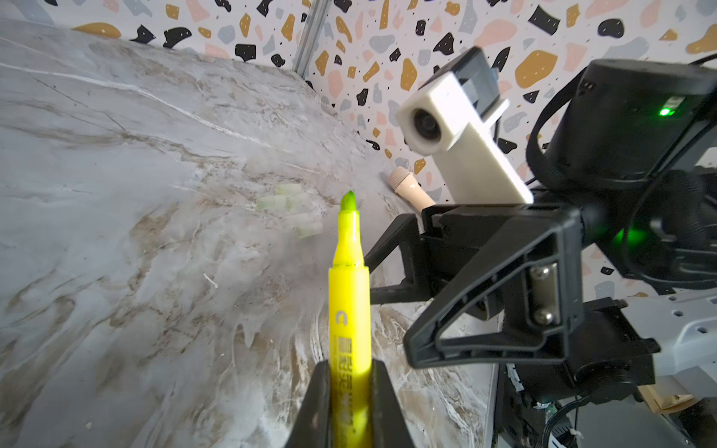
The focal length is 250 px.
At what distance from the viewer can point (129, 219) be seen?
0.230m

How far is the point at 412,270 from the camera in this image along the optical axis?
0.639 ft

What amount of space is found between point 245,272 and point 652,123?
30.7 centimetres

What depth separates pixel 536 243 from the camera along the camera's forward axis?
0.108 metres

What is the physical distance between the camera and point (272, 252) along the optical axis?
28.8cm

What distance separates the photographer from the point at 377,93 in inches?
25.62

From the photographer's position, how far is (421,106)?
0.134 meters

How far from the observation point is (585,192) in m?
0.160

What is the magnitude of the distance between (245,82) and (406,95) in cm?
36.5

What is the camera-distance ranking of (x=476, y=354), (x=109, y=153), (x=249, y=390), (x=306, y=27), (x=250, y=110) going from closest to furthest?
(x=476, y=354) < (x=249, y=390) < (x=109, y=153) < (x=250, y=110) < (x=306, y=27)

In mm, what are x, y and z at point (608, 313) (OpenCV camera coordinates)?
(290, 83, 288)

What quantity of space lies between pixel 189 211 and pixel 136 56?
0.960 ft

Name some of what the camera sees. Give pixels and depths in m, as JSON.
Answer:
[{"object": "bright yellow pen", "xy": [349, 295], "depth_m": 0.085}]

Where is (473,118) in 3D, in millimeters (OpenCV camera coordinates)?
(62, -56, 131)

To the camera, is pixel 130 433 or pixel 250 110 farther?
pixel 250 110

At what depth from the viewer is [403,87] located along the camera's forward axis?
2.021 feet

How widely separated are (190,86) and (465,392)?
0.570 meters

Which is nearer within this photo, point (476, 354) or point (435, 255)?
point (476, 354)
